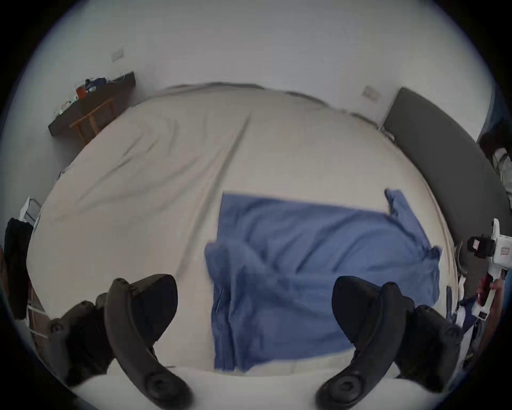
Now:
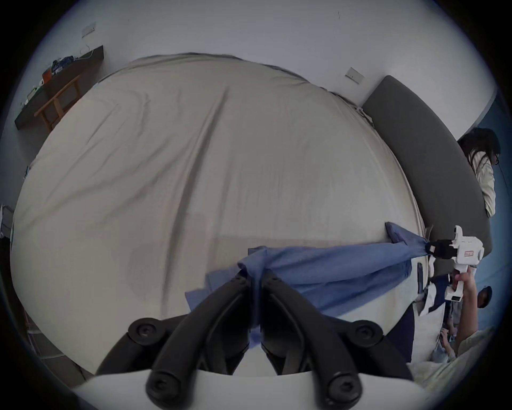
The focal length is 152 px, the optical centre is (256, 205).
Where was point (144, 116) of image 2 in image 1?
[173, 138]
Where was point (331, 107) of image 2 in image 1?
[351, 128]
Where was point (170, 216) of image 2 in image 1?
[188, 225]
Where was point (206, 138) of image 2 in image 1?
[228, 159]
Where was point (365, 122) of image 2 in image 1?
[388, 141]
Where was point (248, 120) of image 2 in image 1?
[268, 143]
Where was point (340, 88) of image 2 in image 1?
[360, 108]
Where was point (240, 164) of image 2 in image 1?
[259, 182]
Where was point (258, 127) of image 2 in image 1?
[278, 149]
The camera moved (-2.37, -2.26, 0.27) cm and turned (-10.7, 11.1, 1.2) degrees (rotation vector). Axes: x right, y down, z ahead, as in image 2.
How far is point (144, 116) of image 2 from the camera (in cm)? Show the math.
Match in image 1: (173, 138)
Lens distortion: too large to triangulate
Depth by eye ≈ 28.6 cm
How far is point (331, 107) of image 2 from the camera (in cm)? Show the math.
Match in image 1: (351, 128)
Lens distortion: too large to triangulate
Depth by eye ≈ 68.3 cm
